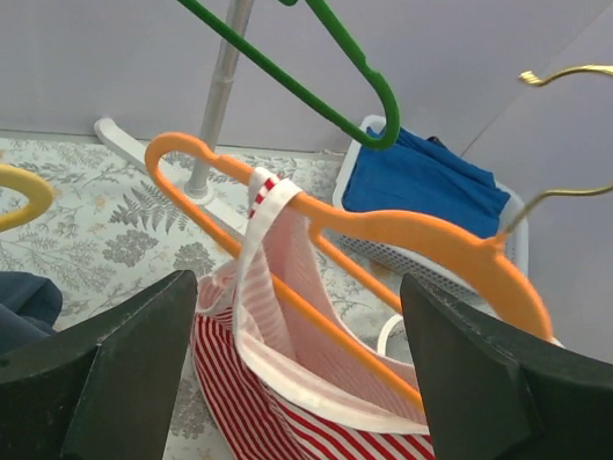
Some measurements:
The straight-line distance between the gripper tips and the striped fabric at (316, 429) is one hundred ninety millimetres.
